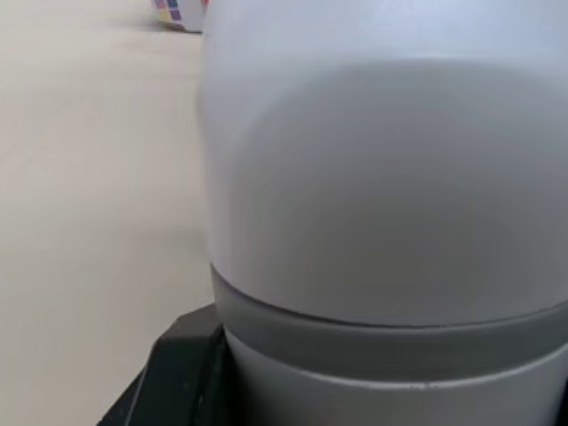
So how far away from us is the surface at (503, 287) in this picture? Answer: 2.4 inches
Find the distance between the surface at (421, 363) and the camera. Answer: 2.5 inches
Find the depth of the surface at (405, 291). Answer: 2.4 inches
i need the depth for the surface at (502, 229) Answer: 2.4 inches
